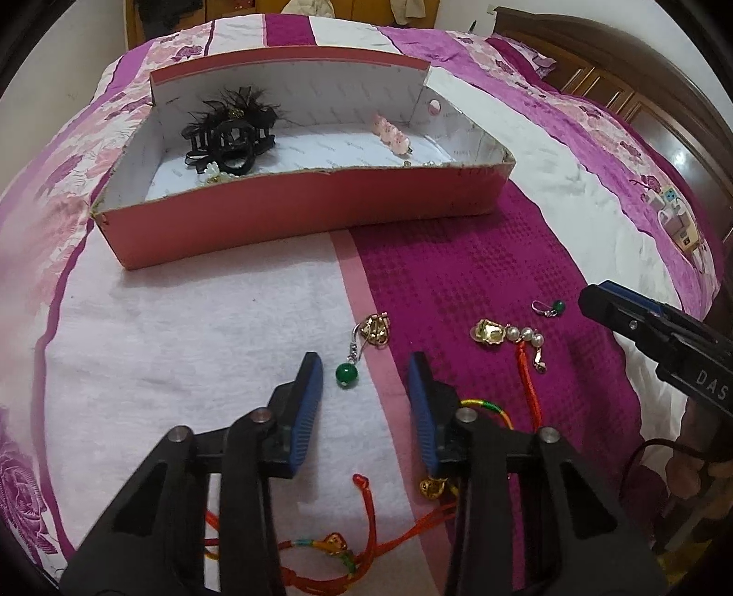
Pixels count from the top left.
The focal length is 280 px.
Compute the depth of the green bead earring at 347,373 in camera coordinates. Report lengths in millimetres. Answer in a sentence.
In this image, the depth of the green bead earring at 347,373 is roughly 116 mm.

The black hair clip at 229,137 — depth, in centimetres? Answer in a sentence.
The camera sees the black hair clip at 229,137 at a depth of 16.7 cm.

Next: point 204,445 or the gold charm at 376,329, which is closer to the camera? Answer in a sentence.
Between point 204,445 and the gold charm at 376,329, the one closer to the camera is point 204,445.

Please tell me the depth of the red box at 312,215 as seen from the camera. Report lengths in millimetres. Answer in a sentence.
The estimated depth of the red box at 312,215 from the camera is 148 mm.

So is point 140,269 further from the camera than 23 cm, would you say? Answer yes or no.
No.

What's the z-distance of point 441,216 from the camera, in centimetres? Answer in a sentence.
From the lens, point 441,216 is about 18.9 cm away.

